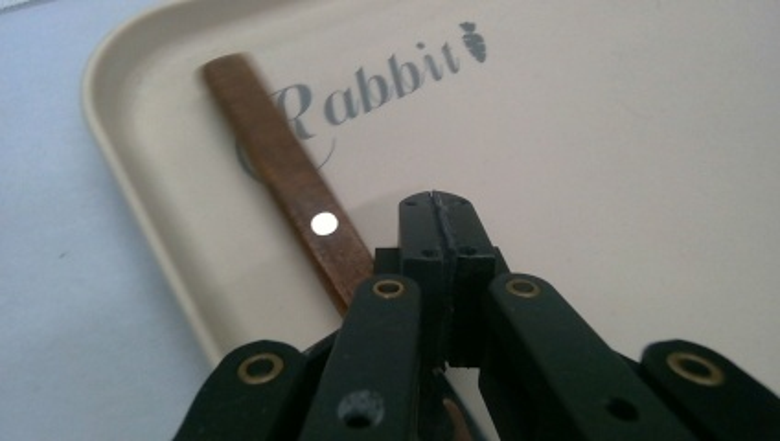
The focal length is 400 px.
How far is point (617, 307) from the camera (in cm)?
11.7
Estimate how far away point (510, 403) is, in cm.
6.6
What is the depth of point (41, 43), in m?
0.126
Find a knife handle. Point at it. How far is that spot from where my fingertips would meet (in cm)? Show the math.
Where the fingertips would meet: at (425, 227), depth ≈ 11.2 cm
Knife handle: at (286, 173), depth ≈ 11.2 cm
Ahead = object depth − fingertip depth = 11.2 − 11.2 = 0.0 cm
Right of the fingertips ≈ -3.9 cm
Down from the fingertips ≈ -1.5 cm
Total distance = √(ahead² + right² + down²) = √(0.0² + (-3.9)² + (-1.5)²) = 4.2 cm
